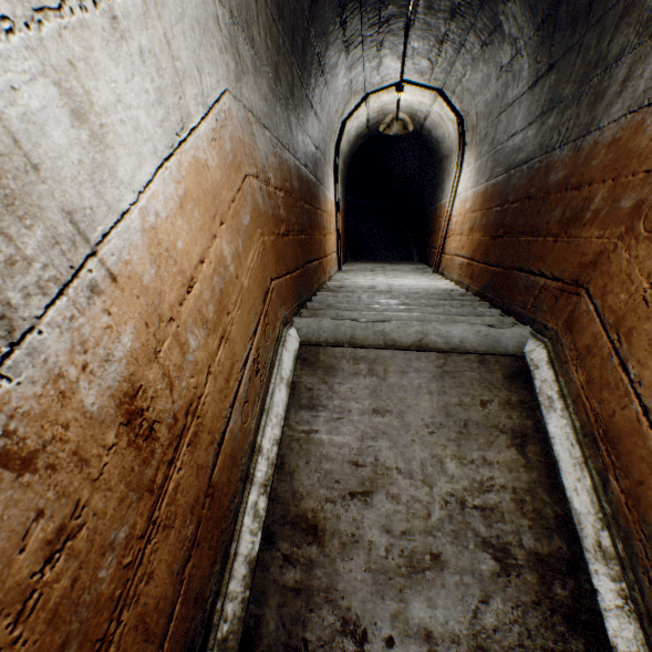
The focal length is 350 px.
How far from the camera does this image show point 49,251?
0.63 metres

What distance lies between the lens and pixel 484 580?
5.30 ft

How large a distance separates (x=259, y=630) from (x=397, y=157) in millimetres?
9207

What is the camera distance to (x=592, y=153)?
192cm

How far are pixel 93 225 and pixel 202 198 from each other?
0.52m

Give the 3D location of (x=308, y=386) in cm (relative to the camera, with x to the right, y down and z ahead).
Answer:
(-12, 41, 234)

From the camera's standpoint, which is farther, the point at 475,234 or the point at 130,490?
the point at 475,234

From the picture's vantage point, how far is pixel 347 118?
4.43 meters

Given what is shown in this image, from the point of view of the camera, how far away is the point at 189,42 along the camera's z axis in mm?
1092

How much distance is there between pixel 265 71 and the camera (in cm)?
183

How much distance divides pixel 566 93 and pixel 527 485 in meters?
2.31

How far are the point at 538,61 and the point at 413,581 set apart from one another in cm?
333

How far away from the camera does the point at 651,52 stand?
61.3 inches

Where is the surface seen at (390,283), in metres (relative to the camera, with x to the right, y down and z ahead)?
(0.84, -0.55, 4.72)

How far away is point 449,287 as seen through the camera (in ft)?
15.1

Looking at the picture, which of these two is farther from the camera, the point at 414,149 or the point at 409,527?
the point at 414,149

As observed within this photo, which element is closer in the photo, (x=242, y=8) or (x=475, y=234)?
(x=242, y=8)

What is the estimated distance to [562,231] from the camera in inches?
85.4

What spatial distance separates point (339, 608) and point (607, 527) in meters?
1.26

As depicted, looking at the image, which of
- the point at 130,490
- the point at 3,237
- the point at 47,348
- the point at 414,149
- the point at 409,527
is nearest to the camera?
the point at 3,237

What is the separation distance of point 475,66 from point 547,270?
232 centimetres

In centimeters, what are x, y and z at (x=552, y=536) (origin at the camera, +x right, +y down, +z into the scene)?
(109, 102, 172)

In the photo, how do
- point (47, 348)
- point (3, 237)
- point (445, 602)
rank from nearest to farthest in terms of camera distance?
point (3, 237) → point (47, 348) → point (445, 602)
